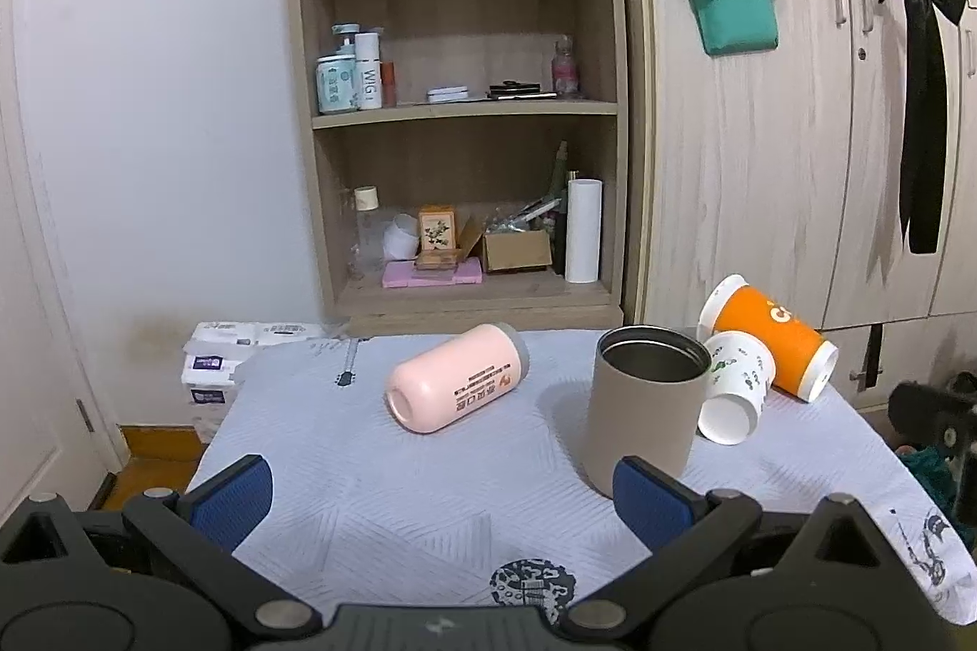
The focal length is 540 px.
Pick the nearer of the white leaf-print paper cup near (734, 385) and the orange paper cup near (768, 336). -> The white leaf-print paper cup is closer.
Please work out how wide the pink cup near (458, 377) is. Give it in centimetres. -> Somewhere near 6.1 centimetres.
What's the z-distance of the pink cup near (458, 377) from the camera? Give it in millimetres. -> Somewhere near 411 millimetres.
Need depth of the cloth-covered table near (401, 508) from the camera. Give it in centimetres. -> It's 35.2 centimetres away.
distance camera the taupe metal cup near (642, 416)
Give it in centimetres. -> I'd say 30.2 centimetres.
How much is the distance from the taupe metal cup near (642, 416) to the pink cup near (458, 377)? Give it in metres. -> Close to 0.154 metres.
